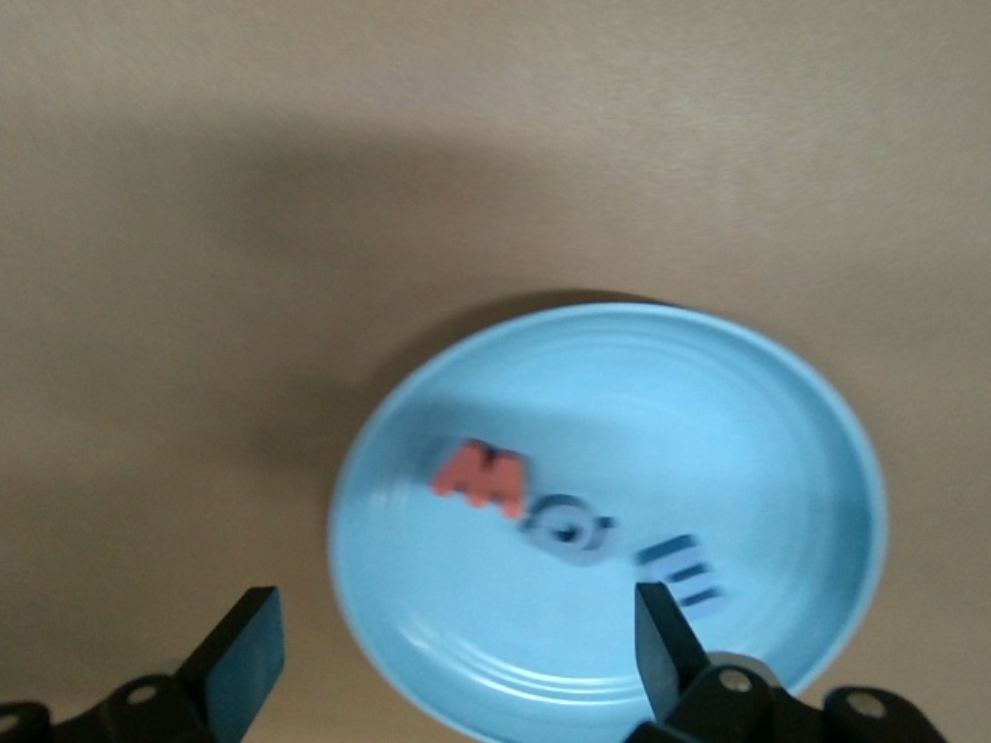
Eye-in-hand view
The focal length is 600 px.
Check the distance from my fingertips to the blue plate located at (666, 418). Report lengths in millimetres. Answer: 98 mm in a straight line.
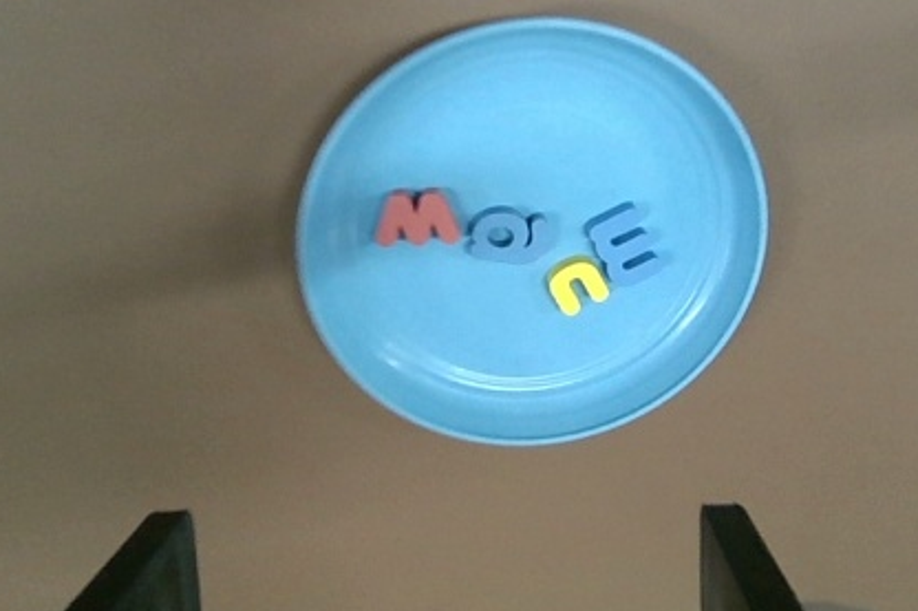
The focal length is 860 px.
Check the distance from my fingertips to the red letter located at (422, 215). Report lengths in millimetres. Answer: 202 mm in a straight line.
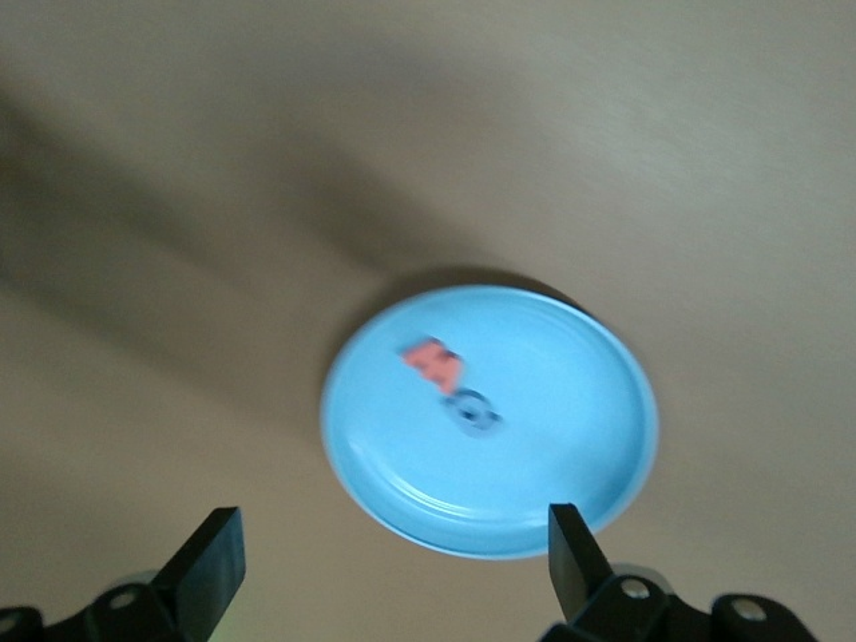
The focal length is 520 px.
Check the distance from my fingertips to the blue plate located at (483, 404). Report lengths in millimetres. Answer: 159 mm in a straight line.
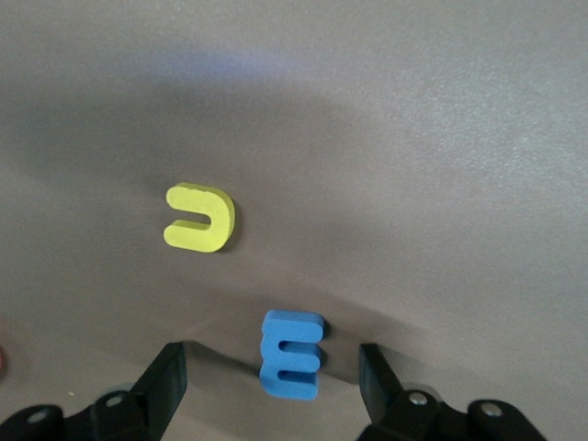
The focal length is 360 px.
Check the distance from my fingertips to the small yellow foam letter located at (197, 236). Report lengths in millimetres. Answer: 71 mm in a straight line.
